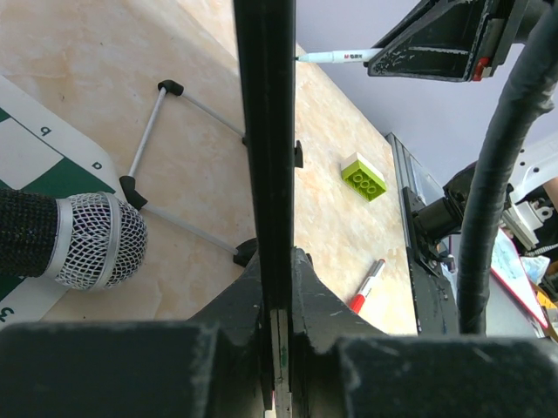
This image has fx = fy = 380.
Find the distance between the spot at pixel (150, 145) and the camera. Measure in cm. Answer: 29.9 cm
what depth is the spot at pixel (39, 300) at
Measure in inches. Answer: 7.3 in
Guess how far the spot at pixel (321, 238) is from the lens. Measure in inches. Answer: 16.4 in
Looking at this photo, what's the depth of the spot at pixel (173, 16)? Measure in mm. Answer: 434 mm
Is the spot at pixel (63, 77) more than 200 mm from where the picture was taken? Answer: yes
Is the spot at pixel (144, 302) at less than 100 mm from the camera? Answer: no
